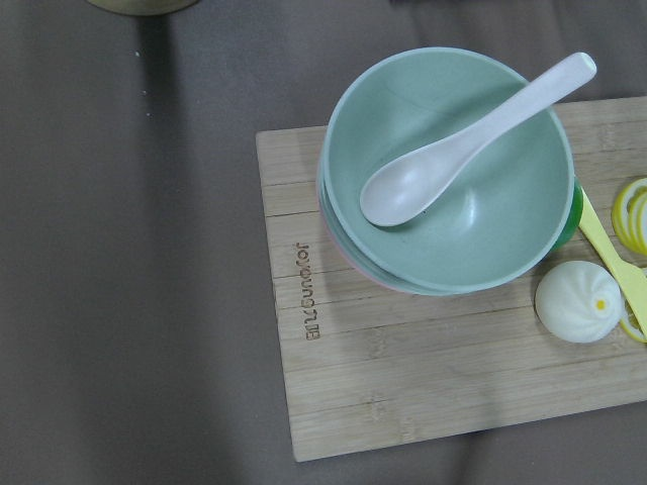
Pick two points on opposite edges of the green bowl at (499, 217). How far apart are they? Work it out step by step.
True size ≈ 13.4 cm
Opposite edges: (361, 75), (532, 266)
Size in pixels = sqrt((532 - 361)^2 + (266 - 75)^2) = 256 px
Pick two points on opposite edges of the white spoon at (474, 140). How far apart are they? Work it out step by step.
True size ≈ 14.9 cm
Opposite edges: (364, 214), (593, 61)
Size in pixels = sqrt((593 - 364)^2 + (214 - 61)^2) = 275 px
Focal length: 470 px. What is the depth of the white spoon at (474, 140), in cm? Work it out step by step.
Depth = focal length * true size / size in pixels = 470 * 14.9 / 275 = 25.5 cm
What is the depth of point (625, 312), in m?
0.359
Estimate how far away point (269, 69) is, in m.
0.361
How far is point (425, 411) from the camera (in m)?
0.343
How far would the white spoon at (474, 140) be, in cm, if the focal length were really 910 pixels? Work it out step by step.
Depth = focal length * true size / size in pixels = 910 * 14.9 / 275 = 49.3 cm
